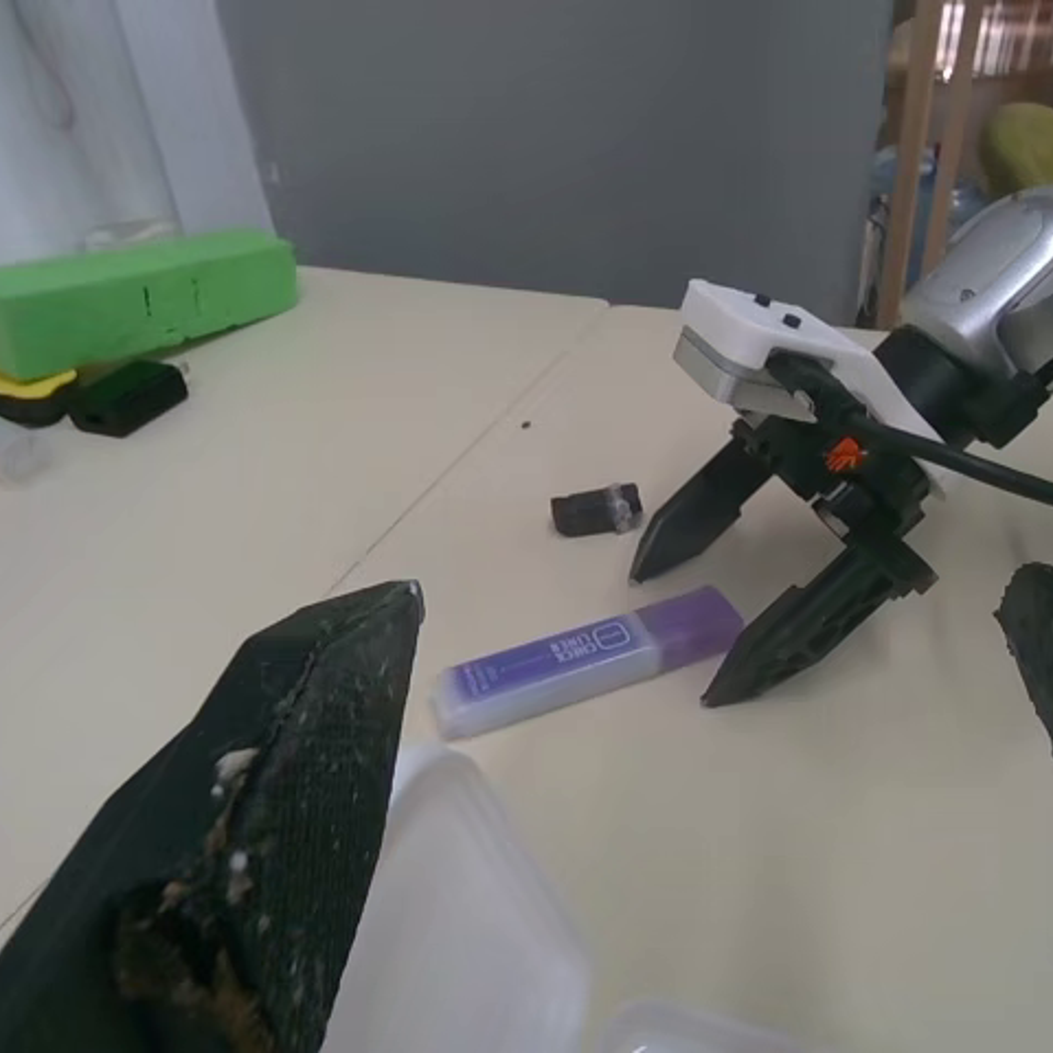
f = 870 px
Prompt: The purple marker — real length? Roughly is fine. Tell me briefly.
Response: Along its longest axis, the purple marker measures 11 cm.

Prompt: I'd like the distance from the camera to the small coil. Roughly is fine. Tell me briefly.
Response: No small coil in view, so I can't say.

